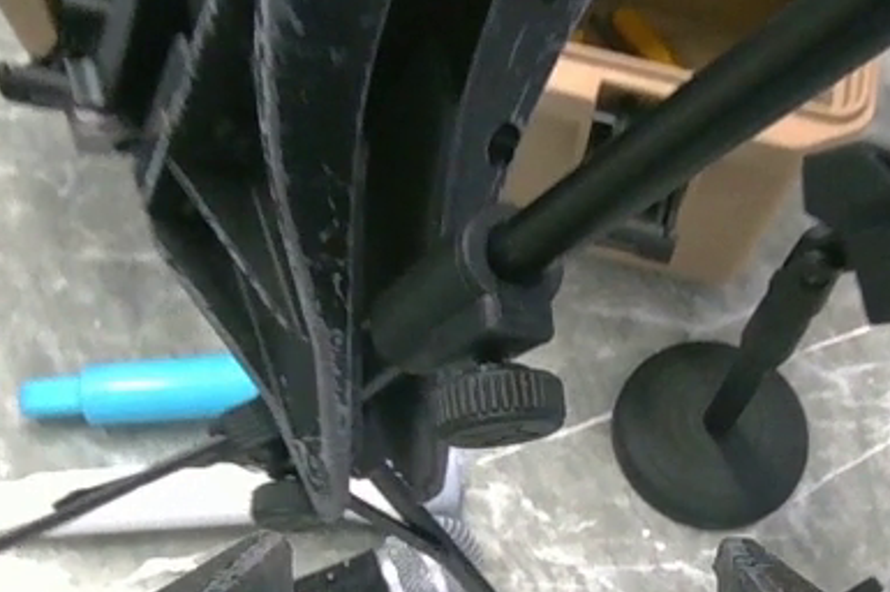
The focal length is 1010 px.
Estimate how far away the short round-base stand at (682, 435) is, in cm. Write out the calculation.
Actual span: about 10.9 cm
Edges: (613, 435), (807, 435)
Span in the image = 807 - 613 = 194 px
Distance from the camera = focal length * actual span / span in the image = 1010 * 10.9 / 194 = 56.7 cm
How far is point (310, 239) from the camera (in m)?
0.180
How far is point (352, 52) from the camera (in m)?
0.163
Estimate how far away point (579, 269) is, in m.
0.603
